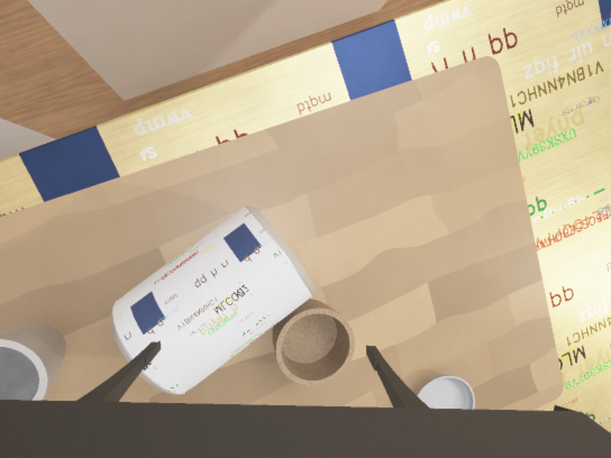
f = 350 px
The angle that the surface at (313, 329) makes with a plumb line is 90 deg.
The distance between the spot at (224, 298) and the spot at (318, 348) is 118 mm.
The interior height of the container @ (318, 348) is 26 mm.
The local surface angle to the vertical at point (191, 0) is 0 deg.
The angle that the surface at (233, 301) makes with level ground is 1 deg.
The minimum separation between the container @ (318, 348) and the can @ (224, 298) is 8 mm.
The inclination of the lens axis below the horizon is 76 deg.
